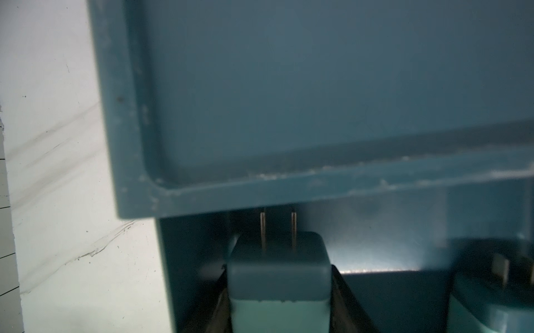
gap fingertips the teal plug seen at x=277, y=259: 3.1 centimeters
